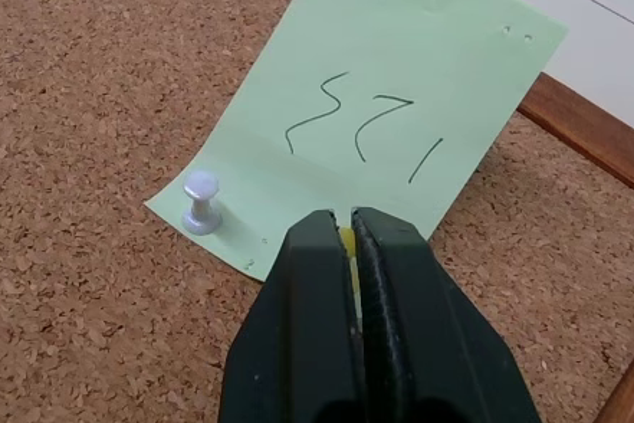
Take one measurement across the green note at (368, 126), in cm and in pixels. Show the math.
True size ≈ 5.2 cm
Edges: (260, 54), (460, 188)
Size in pixels = √((460 − 260)² + (188 − 54)²) = 241 px
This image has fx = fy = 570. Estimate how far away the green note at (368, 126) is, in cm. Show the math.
Depth = focal length × true size ÷ size in pixels = 570 × 5.2 ÷ 241 = 12.3 cm
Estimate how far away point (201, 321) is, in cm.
10.3
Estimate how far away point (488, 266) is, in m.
0.117
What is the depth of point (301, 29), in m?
0.125
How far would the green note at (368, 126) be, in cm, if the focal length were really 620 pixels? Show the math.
Depth = focal length × true size ÷ size in pixels = 620 × 5.2 ÷ 241 = 13.4 cm
